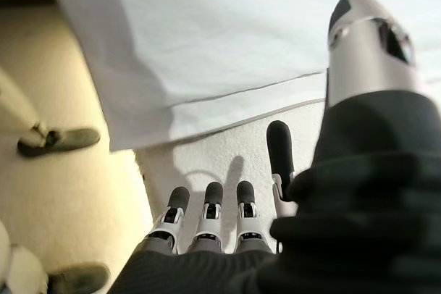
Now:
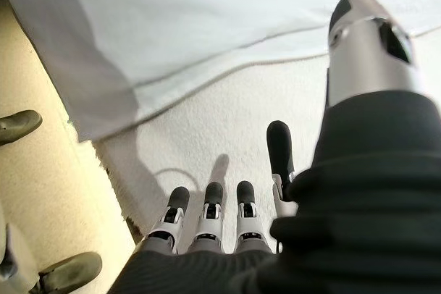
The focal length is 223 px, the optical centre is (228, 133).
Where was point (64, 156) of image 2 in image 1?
[105, 154]
